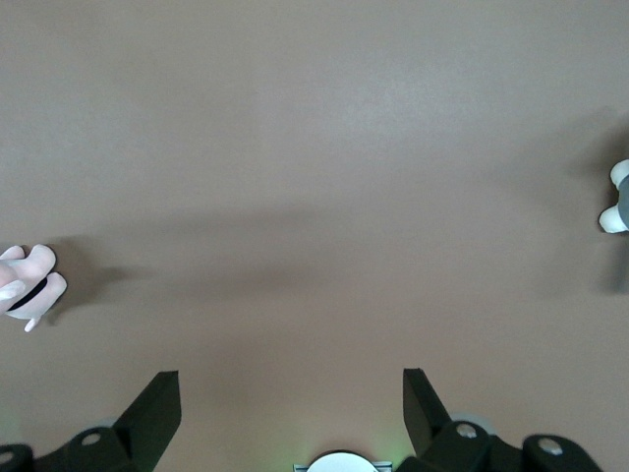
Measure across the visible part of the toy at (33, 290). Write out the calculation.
True size ≈ 13.6 cm
Edge pixels: (33, 247), (33, 326)
Size in the image = 326 − 247 = 79 px
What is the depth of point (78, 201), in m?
0.619
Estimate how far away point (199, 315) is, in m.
0.655
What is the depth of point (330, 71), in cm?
56.1
